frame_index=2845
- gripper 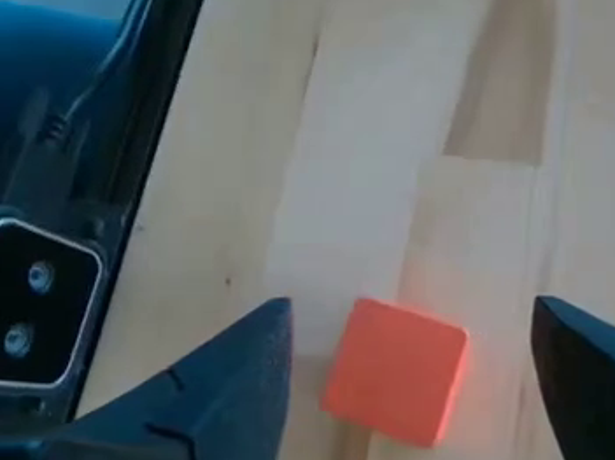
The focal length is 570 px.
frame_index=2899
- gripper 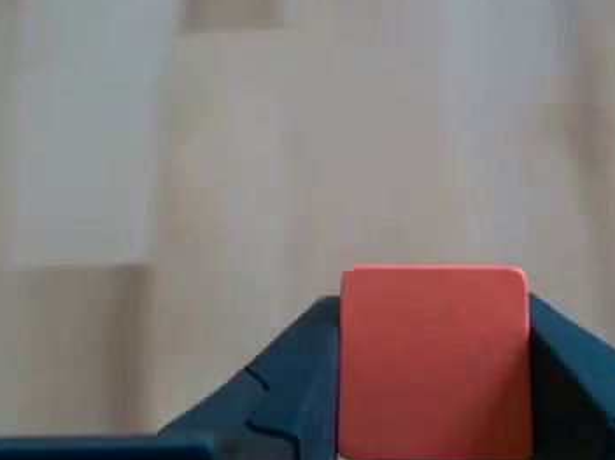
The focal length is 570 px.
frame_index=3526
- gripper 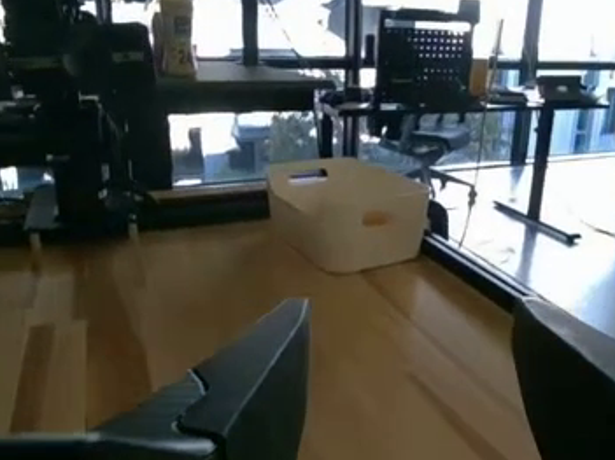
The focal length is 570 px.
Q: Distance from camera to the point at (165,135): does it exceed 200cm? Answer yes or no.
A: No.
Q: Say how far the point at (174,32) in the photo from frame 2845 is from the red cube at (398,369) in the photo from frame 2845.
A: 15.5cm.
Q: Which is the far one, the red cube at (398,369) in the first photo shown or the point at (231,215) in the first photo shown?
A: The point at (231,215) in the first photo shown.
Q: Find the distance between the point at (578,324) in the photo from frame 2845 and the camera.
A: 8.7cm.
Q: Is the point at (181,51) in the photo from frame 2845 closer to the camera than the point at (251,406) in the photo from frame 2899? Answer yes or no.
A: No.
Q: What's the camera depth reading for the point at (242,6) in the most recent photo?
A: 153.2cm.
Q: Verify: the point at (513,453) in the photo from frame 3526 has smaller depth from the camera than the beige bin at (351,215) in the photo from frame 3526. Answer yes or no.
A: Yes.
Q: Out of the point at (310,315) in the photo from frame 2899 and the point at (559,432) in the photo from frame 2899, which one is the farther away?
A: The point at (310,315) in the photo from frame 2899.
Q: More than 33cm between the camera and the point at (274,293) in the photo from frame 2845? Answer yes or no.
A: No.
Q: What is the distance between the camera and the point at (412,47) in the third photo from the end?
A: 19.3cm.
